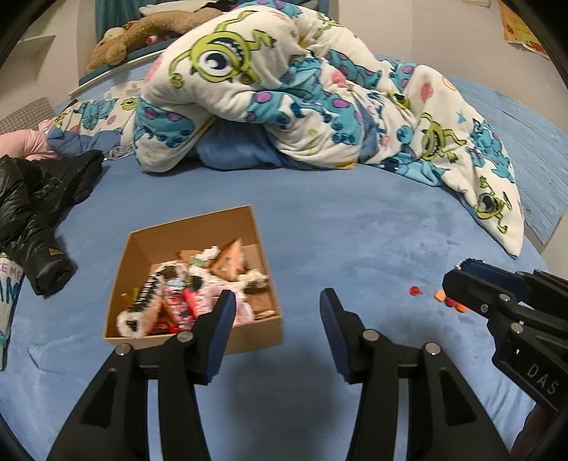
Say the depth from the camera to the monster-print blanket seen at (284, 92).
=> 42.9 centimeters.
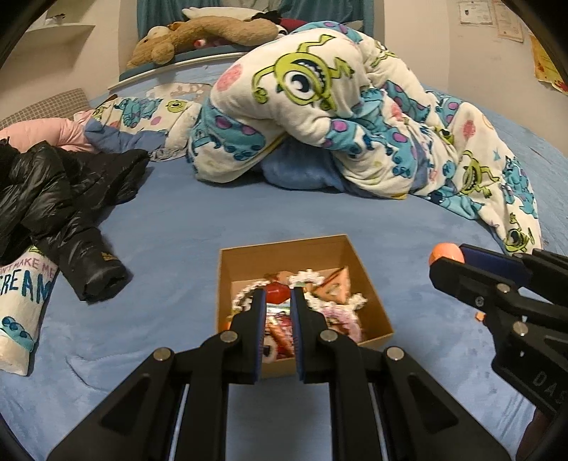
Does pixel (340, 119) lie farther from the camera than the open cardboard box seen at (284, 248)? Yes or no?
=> Yes.
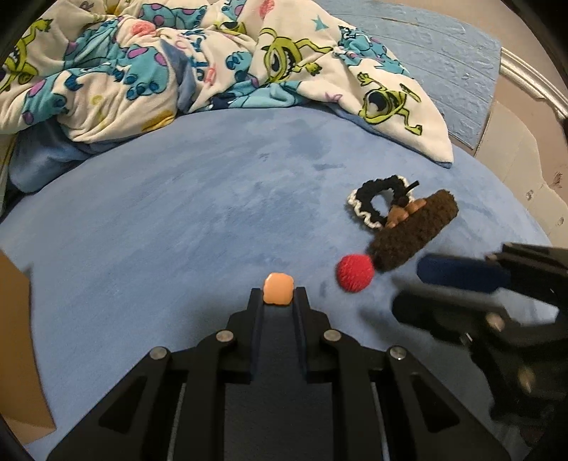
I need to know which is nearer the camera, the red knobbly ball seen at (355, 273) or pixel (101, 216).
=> The red knobbly ball seen at (355, 273).
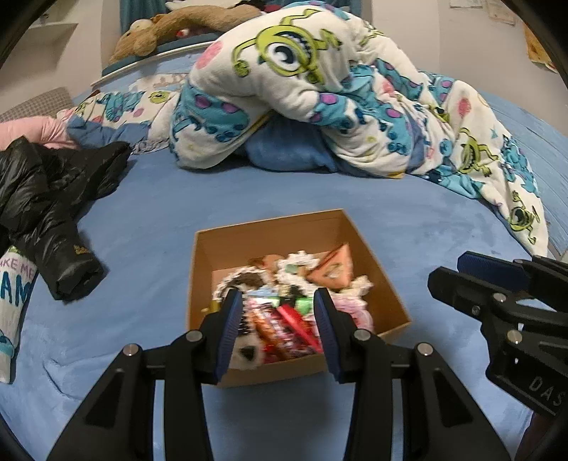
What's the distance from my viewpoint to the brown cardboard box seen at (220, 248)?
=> 28.9 centimeters.
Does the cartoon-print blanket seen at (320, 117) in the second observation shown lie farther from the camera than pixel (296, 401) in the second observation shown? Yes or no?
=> Yes.
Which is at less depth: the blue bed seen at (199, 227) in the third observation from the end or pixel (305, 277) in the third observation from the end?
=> Pixel (305, 277) in the third observation from the end.
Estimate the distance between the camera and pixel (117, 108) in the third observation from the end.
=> 74.1 centimeters.
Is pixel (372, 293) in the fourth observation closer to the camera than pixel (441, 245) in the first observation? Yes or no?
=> Yes.
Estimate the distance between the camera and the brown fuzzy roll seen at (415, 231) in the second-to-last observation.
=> 13.4 centimeters.
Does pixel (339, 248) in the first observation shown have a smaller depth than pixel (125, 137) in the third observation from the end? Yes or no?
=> Yes.
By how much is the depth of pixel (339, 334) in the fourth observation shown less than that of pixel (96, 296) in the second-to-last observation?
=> 4.4 centimeters.
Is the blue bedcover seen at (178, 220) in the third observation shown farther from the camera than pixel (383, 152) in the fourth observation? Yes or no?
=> No.
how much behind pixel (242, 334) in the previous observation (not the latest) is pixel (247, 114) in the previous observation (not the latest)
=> 26.8 centimeters.
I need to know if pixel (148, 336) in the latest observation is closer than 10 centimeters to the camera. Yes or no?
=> No.
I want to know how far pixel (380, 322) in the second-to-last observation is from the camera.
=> 12.1 centimeters.
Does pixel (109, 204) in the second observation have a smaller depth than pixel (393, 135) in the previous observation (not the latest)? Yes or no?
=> No.
